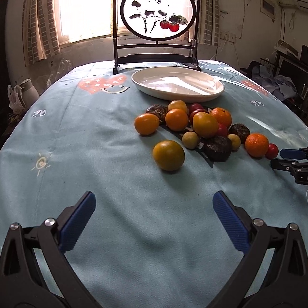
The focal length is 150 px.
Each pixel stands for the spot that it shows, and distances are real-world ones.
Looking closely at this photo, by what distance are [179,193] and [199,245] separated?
0.067 m

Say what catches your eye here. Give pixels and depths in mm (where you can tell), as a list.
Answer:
- white plate (213, 91)
- greenish-yellow fruit (168, 155): 170 mm
- tablecloth (83, 147): 212 mm

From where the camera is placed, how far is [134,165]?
0.192 m

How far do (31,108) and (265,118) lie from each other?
0.634 meters

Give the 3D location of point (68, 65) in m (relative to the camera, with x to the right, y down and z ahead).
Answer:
(-0.663, -0.682, 0.828)

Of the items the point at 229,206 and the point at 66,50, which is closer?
the point at 229,206

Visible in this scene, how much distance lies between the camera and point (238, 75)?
0.517 m

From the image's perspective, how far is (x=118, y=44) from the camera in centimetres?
88.9

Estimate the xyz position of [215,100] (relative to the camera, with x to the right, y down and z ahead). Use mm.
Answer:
(158, -137, 335)

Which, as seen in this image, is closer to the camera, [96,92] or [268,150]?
[268,150]

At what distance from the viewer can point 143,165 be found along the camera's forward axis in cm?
19.3

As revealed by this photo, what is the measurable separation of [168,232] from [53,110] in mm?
348

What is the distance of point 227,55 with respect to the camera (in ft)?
3.338

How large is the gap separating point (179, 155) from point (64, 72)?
1162 millimetres

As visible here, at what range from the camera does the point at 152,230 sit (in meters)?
0.134

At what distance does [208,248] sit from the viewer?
0.117 meters

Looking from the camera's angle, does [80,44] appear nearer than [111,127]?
No

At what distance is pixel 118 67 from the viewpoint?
541mm
